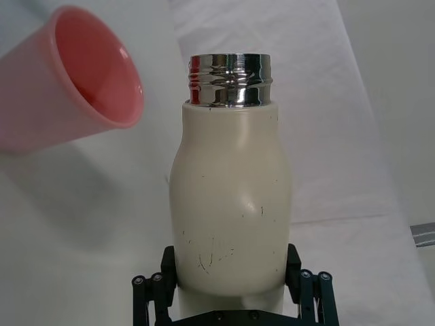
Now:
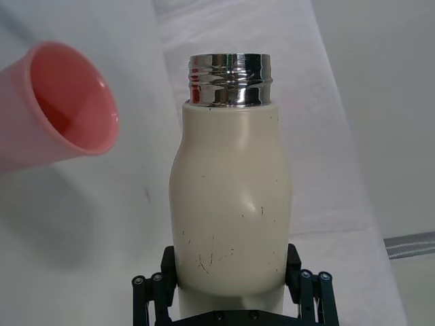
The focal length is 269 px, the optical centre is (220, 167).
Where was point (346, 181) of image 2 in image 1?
[370, 165]
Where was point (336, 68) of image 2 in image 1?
[354, 50]
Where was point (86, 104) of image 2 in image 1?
[109, 77]
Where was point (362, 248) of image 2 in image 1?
[387, 234]
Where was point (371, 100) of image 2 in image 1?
[392, 83]
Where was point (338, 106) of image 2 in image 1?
[360, 87]
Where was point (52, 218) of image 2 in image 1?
[76, 198]
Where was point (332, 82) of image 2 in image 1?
[354, 62]
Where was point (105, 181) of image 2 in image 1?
[125, 164]
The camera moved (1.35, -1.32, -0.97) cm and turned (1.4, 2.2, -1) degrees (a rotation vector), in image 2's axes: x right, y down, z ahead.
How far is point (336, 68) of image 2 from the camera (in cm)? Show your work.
Same point in image 1: (354, 50)
Lens distortion: small
Corrected for the turn = (354, 50) rotated by (-1.4, -2.2, 1) degrees = (342, 62)
Disparity in x = 342 - 336 = 6 px, too small to triangulate
Estimated depth ~ 69.9 cm
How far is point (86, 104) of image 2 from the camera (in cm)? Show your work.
Same point in image 1: (109, 77)
Lens distortion: small
Corrected for the turn = (109, 77) rotated by (-1.4, -2.2, 1) degrees = (99, 81)
Disparity in y = 81 - 104 = -23 px
Pixels from centre = 81 - 167 = -86 px
Depth = (focal length * move down - pixels from centre * move ahead) / disparity = (269 * (-1.32) - (-86) * (-0.97)) / (-23) = (-355.08 - 83.42) / (-23) = -438.5 / (-23) = 19.1 cm
